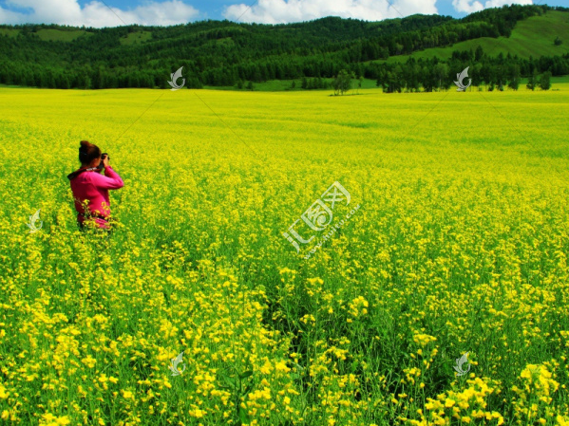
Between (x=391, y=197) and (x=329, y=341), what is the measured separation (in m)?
6.23

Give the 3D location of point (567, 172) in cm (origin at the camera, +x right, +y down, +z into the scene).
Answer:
(1218, -176, 1887)

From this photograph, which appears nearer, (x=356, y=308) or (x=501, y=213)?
(x=356, y=308)

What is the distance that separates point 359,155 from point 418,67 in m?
61.8

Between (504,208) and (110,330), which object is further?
(504,208)

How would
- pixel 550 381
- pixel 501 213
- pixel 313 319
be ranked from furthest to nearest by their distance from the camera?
pixel 501 213, pixel 313 319, pixel 550 381

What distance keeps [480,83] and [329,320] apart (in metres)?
80.4

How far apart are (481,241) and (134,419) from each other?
19.1 feet

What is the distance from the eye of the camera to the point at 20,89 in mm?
76473

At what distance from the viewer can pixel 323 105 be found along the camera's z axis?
45.9 meters

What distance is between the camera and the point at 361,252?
6448 mm

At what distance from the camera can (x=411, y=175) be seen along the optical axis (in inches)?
600

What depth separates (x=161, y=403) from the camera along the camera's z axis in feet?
10.5

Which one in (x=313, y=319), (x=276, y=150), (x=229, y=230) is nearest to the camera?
(x=313, y=319)

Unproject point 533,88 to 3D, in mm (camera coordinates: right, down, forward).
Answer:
(41810, -20905, 74288)

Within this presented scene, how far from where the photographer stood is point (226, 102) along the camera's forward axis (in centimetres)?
5104

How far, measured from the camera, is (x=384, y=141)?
2698cm

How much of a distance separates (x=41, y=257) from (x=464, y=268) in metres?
5.31

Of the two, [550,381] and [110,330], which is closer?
[550,381]

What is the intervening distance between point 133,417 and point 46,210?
21.7 feet

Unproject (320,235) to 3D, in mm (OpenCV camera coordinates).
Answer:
(603, 374, 7491)

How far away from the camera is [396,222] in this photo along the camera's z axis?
318 inches

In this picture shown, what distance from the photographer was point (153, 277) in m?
5.35
